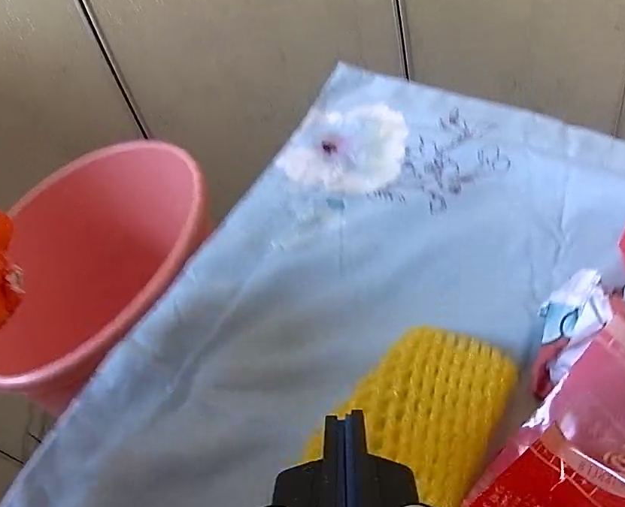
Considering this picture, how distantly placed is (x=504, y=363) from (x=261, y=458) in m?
0.104

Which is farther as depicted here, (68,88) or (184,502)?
(68,88)

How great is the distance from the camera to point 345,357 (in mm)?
199

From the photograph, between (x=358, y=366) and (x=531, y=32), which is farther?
(x=531, y=32)

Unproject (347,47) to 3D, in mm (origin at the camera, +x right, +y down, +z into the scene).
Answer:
(44, -287, 597)

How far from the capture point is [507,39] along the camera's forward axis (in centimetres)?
58.9

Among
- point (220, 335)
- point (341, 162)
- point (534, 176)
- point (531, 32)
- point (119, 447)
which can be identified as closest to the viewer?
point (119, 447)

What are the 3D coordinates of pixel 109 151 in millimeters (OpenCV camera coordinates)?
(-175, -91, 367)

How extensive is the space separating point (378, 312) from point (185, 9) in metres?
0.515

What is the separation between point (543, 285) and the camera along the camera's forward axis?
199mm

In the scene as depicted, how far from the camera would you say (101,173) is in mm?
377

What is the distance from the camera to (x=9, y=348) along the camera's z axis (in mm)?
311

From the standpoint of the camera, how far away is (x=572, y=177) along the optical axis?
231 mm

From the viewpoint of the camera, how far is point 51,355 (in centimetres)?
36.5

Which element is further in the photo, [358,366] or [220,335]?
[220,335]

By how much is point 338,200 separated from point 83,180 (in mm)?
248

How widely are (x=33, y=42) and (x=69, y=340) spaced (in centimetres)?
43.5

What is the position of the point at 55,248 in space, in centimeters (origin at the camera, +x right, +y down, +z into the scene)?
(-23.9, -1.0, 38.4)

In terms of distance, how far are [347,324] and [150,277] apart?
0.987 feet

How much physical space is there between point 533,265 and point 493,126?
0.348 feet

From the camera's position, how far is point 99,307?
0.430 m

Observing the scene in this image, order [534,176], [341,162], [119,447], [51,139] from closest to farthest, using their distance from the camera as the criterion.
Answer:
[119,447] < [534,176] < [341,162] < [51,139]

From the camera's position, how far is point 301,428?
0.593 ft
